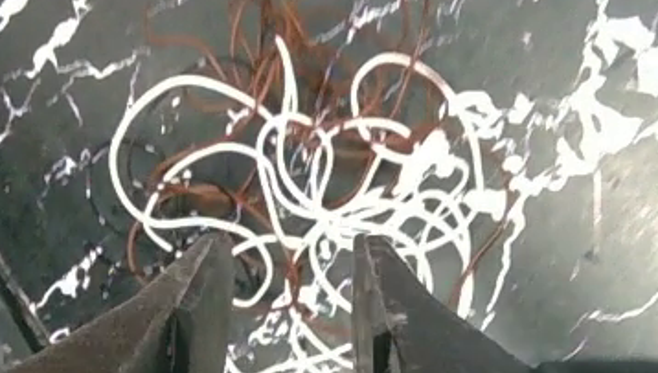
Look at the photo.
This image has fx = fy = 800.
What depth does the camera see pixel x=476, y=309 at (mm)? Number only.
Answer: 308
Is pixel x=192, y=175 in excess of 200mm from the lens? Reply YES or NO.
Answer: YES.
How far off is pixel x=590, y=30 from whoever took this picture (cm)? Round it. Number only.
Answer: 30
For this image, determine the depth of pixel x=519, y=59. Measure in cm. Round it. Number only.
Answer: 31
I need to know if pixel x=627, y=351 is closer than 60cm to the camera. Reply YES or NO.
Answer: YES.
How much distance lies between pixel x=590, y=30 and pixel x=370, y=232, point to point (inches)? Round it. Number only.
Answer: 5
